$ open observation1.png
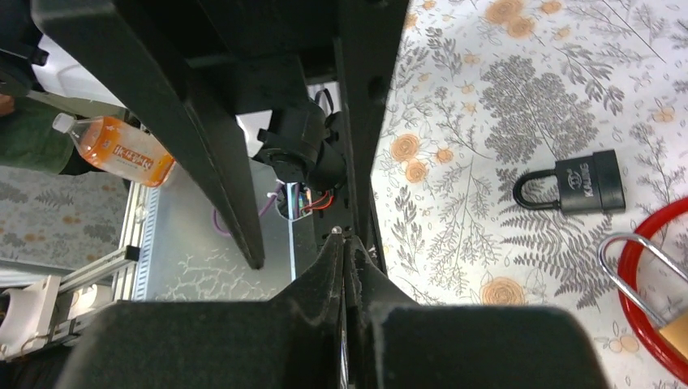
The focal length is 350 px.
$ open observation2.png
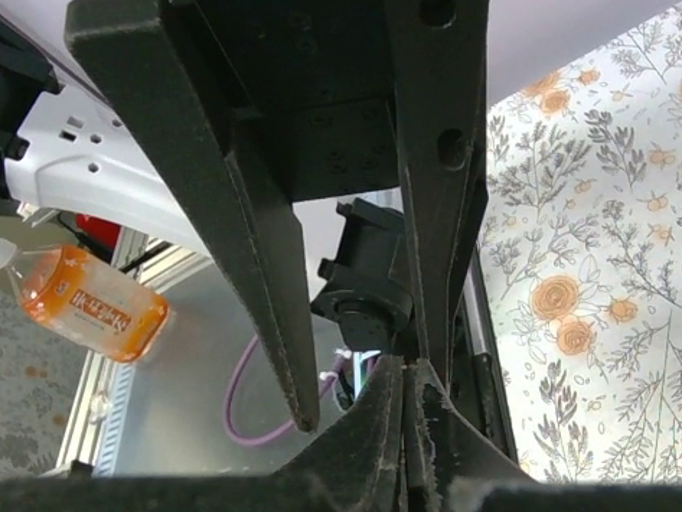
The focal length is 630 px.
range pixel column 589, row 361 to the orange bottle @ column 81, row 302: 22.1 inches.
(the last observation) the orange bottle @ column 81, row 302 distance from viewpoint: 29.0 inches.
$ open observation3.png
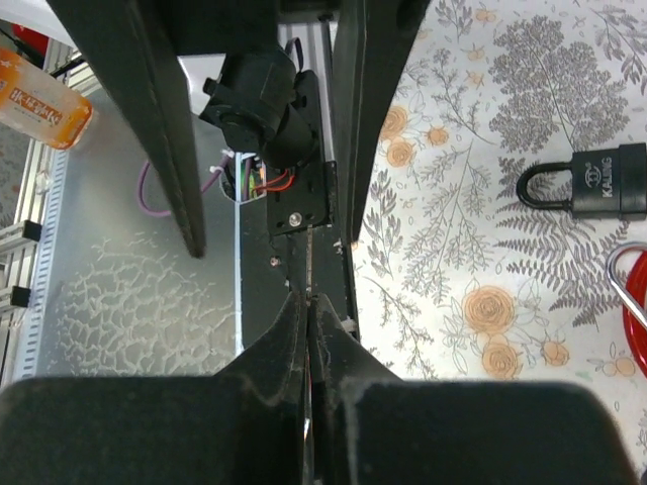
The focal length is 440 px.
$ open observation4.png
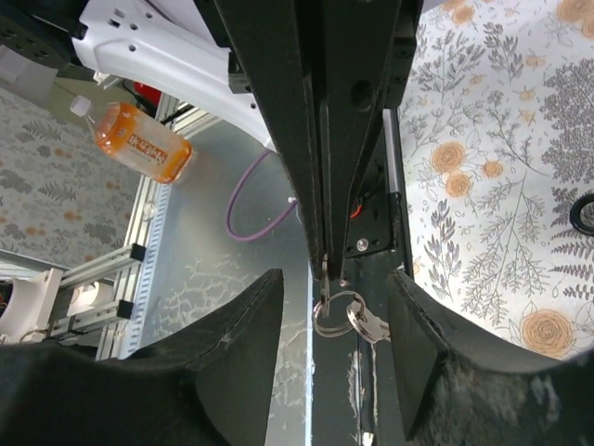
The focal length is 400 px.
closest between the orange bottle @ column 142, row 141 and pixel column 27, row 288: The orange bottle @ column 142, row 141.
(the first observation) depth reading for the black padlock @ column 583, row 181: 12.3 inches.
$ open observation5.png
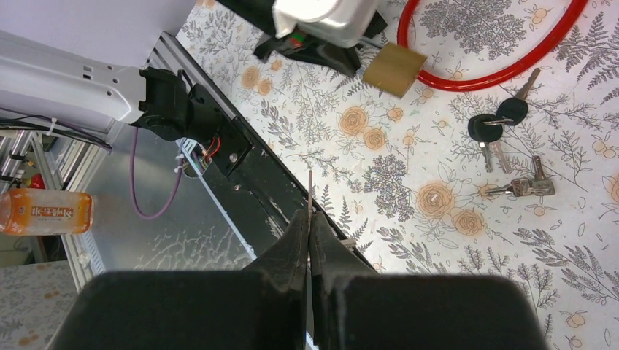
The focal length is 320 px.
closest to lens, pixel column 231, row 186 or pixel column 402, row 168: Pixel column 402, row 168.
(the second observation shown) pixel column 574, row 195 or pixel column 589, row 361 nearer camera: Pixel column 589, row 361.
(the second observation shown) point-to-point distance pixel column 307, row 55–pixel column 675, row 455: 13.3 inches.
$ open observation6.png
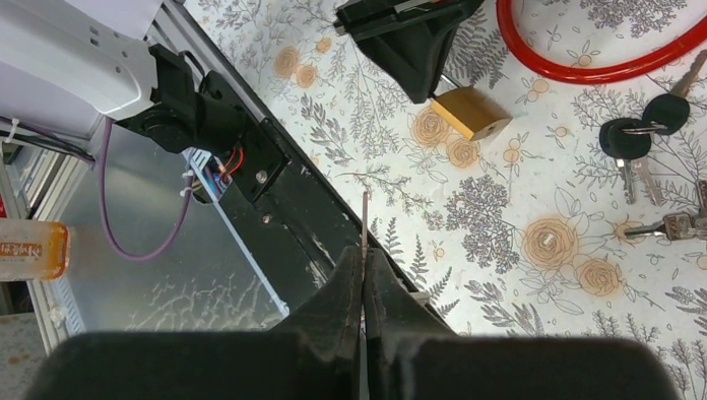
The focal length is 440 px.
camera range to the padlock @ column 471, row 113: 13.7 inches.
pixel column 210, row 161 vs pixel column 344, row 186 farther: Pixel column 210, row 161.
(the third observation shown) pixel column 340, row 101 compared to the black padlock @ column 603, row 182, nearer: Pixel column 340, row 101.
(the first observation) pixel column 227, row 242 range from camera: 22.2 inches.
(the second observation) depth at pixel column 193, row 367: 28.5 inches.
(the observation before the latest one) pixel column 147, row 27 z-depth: 26.4 inches.
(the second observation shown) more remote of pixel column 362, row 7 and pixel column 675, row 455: Pixel column 675, row 455.
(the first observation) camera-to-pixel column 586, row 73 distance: 14.6 inches.
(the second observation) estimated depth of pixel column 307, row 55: 5.9 inches.
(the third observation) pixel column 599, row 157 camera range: 13.2 inches.
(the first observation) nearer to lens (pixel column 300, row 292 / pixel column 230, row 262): Pixel column 300, row 292.
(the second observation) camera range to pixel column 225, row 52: 5.8 inches.
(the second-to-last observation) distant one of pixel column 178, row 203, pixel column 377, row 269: Pixel column 178, row 203.
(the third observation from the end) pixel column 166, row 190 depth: 32.0 inches.
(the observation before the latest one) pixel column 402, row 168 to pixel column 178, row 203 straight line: 16.3 inches.
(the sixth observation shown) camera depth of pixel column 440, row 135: 15.7 inches.
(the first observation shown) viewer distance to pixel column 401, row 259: 16.0 inches.
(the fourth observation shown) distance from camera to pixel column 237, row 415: 3.2 inches.
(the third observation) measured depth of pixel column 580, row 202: 13.1 inches.
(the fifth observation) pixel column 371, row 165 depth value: 15.7 inches.
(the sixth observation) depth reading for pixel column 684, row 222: 11.3 inches.
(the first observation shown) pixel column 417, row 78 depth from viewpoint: 19.1 inches.
